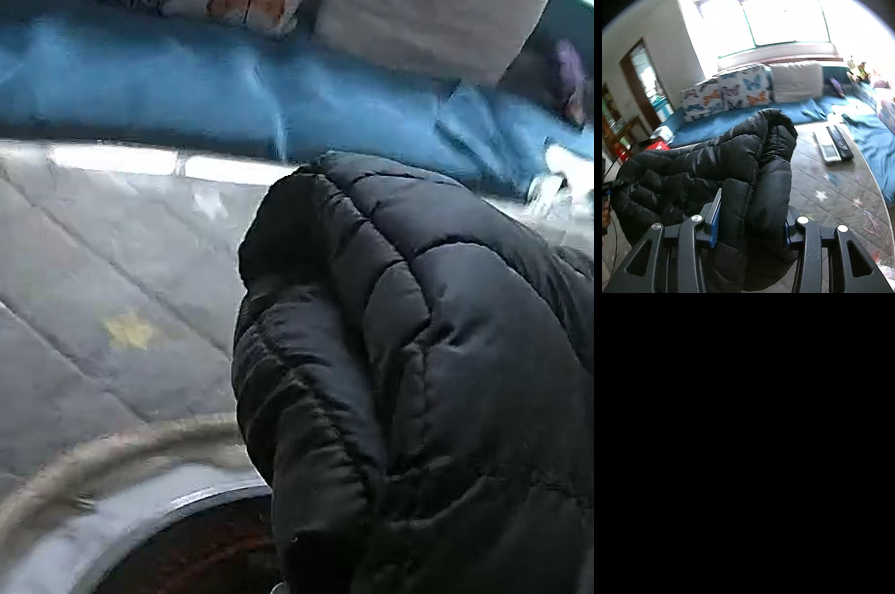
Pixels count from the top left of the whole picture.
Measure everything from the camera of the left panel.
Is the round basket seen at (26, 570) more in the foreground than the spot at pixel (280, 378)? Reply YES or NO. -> NO
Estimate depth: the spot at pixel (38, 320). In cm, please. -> approximately 32.2 centimeters
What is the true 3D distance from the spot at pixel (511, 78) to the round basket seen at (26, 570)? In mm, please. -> approximately 1862 millimeters
